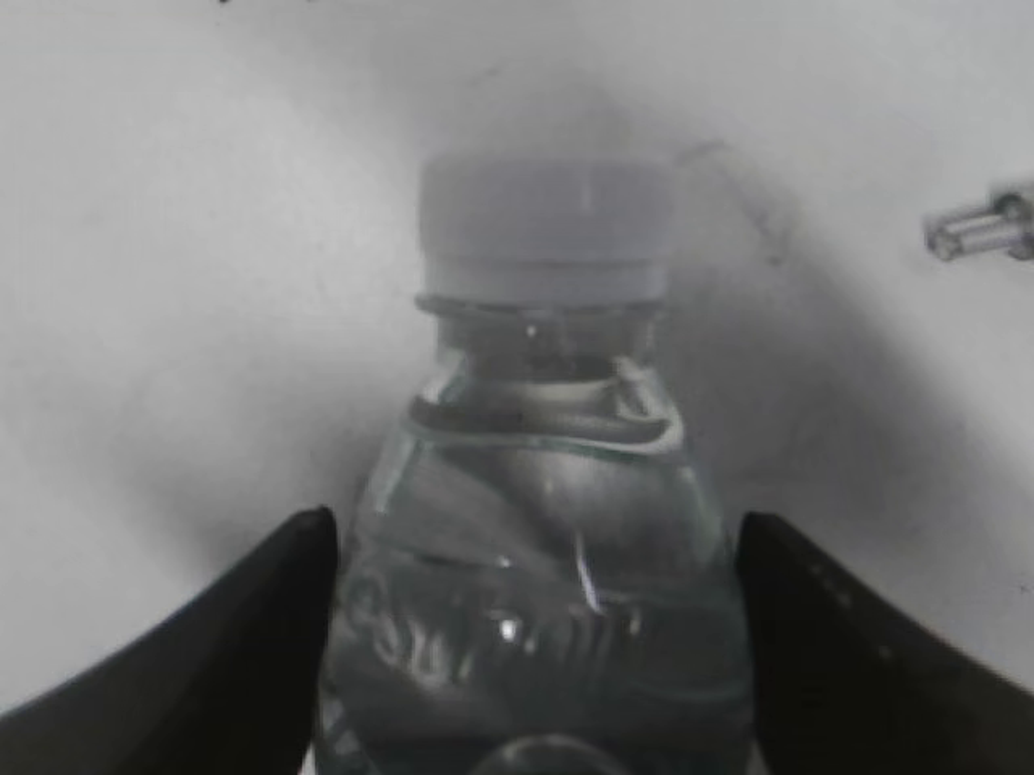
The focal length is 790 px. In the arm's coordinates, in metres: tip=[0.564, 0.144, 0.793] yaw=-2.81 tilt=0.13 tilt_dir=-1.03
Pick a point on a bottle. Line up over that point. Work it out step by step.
Bottle: at (537, 585)
Going straight down, the gripper lands at: (534, 591)
Offset right in the picture ≈ 0.000 m
Offset up in the picture ≈ 0.010 m
Picture right, in the arm's axes = (cos(yaw), sin(yaw)) = (cos(-2.81), sin(-2.81)) = (-0.946, -0.326)
Picture up, in the arm's axes = (-sin(yaw), cos(yaw)) = (0.326, -0.946)
Move = offset right × picture right + offset up × picture up = 0.000 × (-0.946, -0.326) + 0.010 × (0.326, -0.946) = (0.003, -0.009) m
Target = tip + move = (0.564, 0.144) + (0.003, -0.009) = (0.567, 0.135) m
Distance to move = √(0.003² + (-0.009)²) = 0.009 m
Lined up before moving (within 0.02 m)? 0.009 < 0.02, so yes
